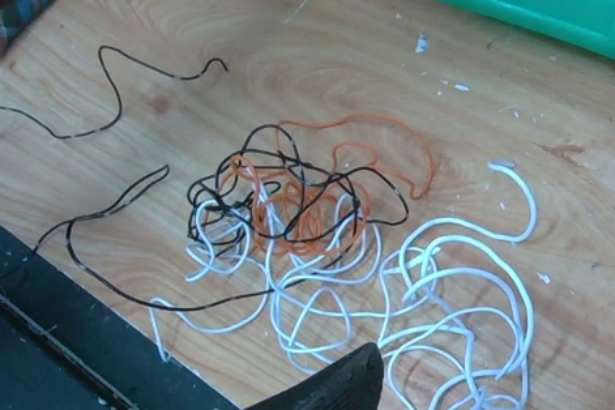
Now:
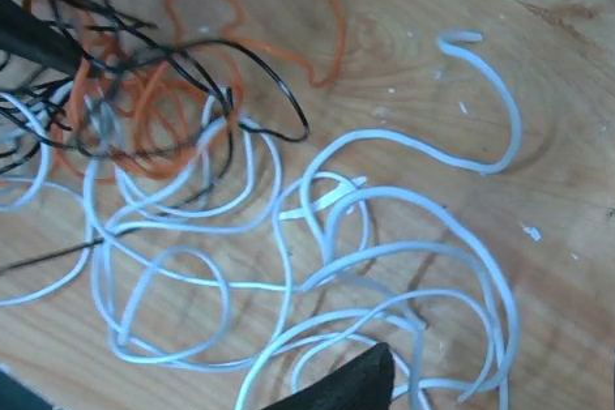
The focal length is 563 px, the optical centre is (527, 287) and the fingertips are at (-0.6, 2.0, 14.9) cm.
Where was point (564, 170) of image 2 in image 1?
[565, 240]
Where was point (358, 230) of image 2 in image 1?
[432, 279]
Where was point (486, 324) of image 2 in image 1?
[513, 329]
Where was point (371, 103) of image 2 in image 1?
[445, 204]
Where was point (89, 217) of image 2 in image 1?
[267, 276]
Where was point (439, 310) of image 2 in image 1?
[483, 328]
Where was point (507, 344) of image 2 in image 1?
[526, 338]
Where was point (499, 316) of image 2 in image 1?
[522, 329]
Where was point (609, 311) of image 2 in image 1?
[595, 326]
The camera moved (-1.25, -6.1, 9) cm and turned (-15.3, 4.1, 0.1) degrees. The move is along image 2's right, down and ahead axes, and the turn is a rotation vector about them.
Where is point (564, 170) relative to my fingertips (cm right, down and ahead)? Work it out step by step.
Match in image 1: (565, 240)
Lens distortion: small
Corrected for the turn = (565, 240) rotated by (15.3, -4.1, -0.1) degrees = (525, 81)
Parallax in y = 81 - 170 = -89 px
Pixels from centre = 81 - 287 = -206 px
Depth = (focal length × move down - pixels from centre × move ahead) / parallax = (563 × (-6.1) - (-206) × 9) / (-89) = (-3434.3 - (-1854)) / (-89) = -1580.3 / (-89) = 17.8 cm
Right of the camera = (x - centre x) × depth / focal length = (564 - 527) × 17.8 / 563 = 1.2 cm
Down from the camera = (y - centre y) × depth / focal length = (170 - 287) × 17.8 / 563 = -3.7 cm
From the fingertips = (right, down, depth) - fingertips = (1.2, -3.7, 17.8) - (-0.6, 2.0, 14.9) = (1.8, -5.7, 2.9) cm
Between the fingers? no
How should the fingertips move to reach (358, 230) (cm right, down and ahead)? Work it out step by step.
Match in image 1: (432, 279)
Lens distortion: small
Corrected for the turn = (432, 279) rotated by (15.3, -4.1, -0.1) degrees = (385, 123)
Parallax in y = 123 - 230 = -107 px
Pixels from centre = 123 - 287 = -164 px
Depth = (focal length × move down - pixels from centre × move ahead) / parallax = (563 × (-6.1) - (-164) × 9) / (-107) = (-3434.3 - (-1476)) / (-107) = -1958.3 / (-107) = 18.3 cm
Right of the camera = (x - centre x) × depth / focal length = (358 - 527) × 18.3 / 563 = -5.5 cm
Down from the camera = (y - centre y) × depth / focal length = (230 - 287) × 18.3 / 563 = -1.9 cm
From the fingertips = (right, down, depth) - fingertips = (-5.5, -1.9, 18.3) - (-0.6, 2.0, 14.9) = (-4.9, -3.9, 3.4) cm
Between the fingers? no
